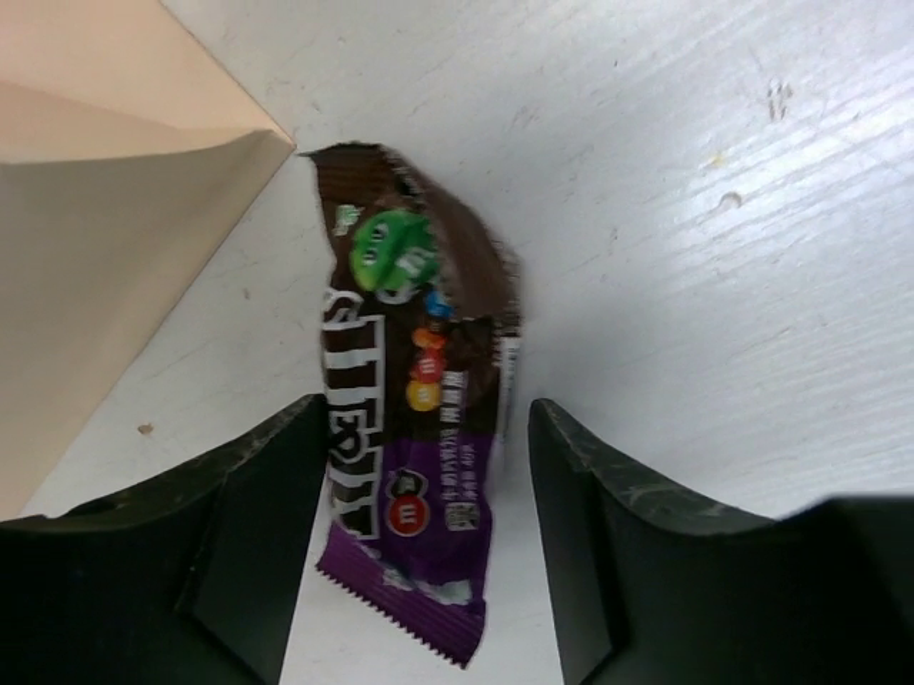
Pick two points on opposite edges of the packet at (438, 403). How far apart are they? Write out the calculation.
Physical span ≈ 4.2 cm
Endpoints: (329, 407), (507, 402)
Apparent span = sqrt((507 - 329)^2 + (407 - 402)^2) = 178 px
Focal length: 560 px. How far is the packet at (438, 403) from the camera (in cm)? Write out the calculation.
Depth = focal length * physical span / apparent span = 560 * 4.2 / 178 = 13.2 cm
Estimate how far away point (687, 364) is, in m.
0.14
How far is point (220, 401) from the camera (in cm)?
17.6
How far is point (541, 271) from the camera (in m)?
0.13
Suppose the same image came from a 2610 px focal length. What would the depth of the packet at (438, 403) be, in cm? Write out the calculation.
Depth = focal length * physical span / apparent span = 2610 * 4.2 / 178 = 61.6 cm
